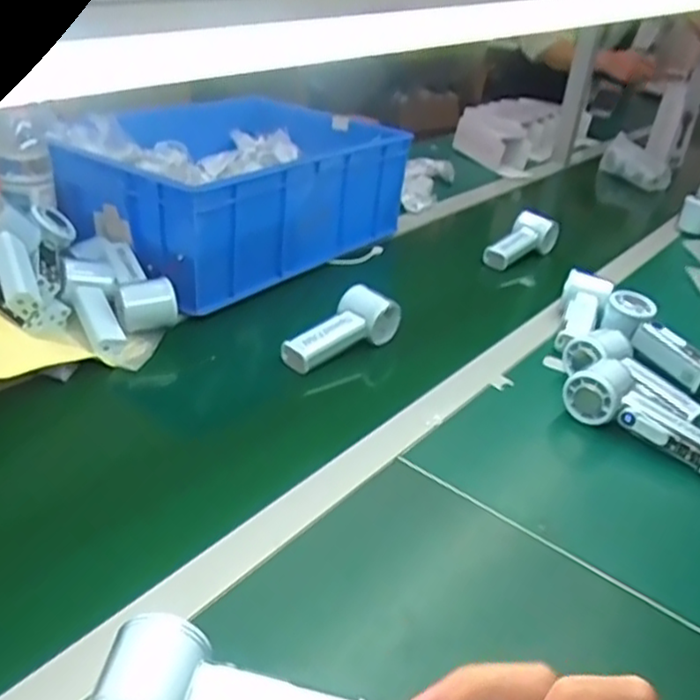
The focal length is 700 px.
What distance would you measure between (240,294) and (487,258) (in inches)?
17.68

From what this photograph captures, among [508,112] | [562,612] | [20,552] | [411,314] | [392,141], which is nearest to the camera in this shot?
[562,612]

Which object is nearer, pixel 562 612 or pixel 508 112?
pixel 562 612

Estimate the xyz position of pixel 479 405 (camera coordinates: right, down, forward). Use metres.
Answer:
(0.144, 0.062, 0.784)

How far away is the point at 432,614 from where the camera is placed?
0.505m

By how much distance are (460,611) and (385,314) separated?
1.351 feet

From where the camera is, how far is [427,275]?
1.283 meters

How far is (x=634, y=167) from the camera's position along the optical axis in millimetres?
1797

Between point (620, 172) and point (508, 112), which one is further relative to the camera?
point (508, 112)

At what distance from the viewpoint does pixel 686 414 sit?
0.732 metres

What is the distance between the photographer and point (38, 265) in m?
0.778

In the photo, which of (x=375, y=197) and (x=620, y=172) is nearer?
(x=375, y=197)

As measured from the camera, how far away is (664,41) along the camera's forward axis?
5.683 ft

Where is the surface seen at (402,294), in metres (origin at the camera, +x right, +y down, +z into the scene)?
(0.097, -0.103, 1.297)

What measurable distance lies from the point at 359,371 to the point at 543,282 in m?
0.537

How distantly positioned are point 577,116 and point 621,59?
256 mm

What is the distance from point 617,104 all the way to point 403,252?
147.8 centimetres

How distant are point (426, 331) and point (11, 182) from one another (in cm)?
76.6

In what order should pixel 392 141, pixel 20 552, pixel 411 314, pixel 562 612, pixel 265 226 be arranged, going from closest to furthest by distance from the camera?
pixel 562 612
pixel 20 552
pixel 265 226
pixel 392 141
pixel 411 314

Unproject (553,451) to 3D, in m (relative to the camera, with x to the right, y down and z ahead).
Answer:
(0.214, 0.107, 0.741)

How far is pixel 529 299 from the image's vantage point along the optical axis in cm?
129.0

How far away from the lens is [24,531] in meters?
0.813

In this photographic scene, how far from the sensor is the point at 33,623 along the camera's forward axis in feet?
2.673
